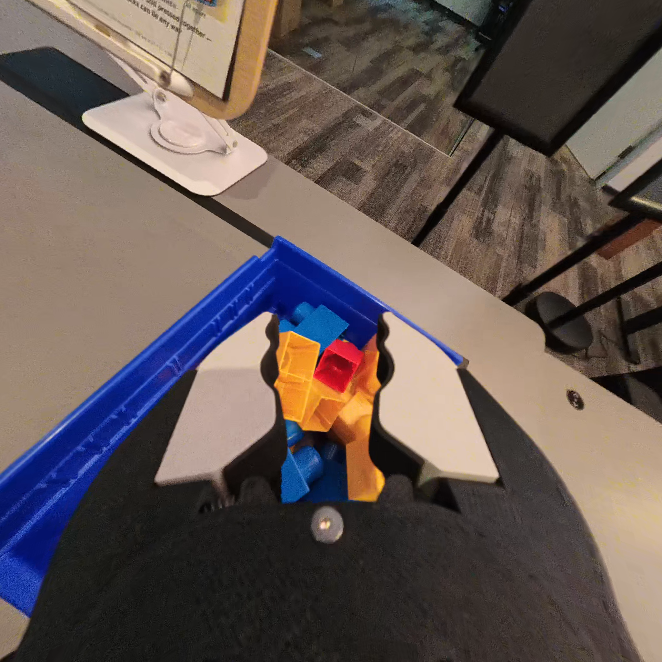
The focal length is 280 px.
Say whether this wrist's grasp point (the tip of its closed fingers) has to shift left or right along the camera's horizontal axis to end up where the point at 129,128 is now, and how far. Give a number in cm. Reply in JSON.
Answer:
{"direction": "left", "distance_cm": 29.7}

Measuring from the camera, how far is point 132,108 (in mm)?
433

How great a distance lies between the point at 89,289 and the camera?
29.5 centimetres

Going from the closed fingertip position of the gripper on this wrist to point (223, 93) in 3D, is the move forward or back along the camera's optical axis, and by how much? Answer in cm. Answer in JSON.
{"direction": "forward", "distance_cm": 12.3}

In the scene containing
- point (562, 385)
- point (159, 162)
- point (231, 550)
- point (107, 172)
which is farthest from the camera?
point (562, 385)

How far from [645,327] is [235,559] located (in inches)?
100.38

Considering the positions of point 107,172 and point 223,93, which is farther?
point 107,172

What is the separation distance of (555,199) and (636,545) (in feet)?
9.933

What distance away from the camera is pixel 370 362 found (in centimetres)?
24.9

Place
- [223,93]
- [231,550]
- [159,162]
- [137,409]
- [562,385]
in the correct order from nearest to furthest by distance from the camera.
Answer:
1. [231,550]
2. [137,409]
3. [223,93]
4. [159,162]
5. [562,385]

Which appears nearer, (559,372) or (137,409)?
(137,409)

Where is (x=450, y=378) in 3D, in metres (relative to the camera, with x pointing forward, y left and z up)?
(0.089, -0.038, -0.015)

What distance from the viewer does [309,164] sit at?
1711mm

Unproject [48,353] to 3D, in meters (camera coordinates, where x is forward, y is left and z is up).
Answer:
(0.258, 0.262, -0.021)

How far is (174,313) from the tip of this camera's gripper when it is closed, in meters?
0.238

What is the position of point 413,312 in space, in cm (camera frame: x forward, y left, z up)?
(41.2, -12.3, 2.7)

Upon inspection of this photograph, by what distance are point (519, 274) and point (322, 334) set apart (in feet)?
6.481

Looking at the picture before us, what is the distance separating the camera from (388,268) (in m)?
0.439

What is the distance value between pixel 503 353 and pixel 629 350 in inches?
78.30

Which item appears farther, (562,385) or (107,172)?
(562,385)

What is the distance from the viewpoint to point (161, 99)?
43.7 centimetres

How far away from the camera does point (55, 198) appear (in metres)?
0.332

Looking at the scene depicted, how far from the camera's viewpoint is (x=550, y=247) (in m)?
2.057

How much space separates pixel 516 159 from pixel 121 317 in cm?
350.4

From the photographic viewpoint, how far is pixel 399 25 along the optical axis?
3754 millimetres

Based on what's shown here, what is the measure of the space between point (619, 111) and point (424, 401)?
4.430 meters

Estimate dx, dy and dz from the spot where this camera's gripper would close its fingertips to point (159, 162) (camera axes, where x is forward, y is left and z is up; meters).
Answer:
(0.252, 0.244, 0.234)
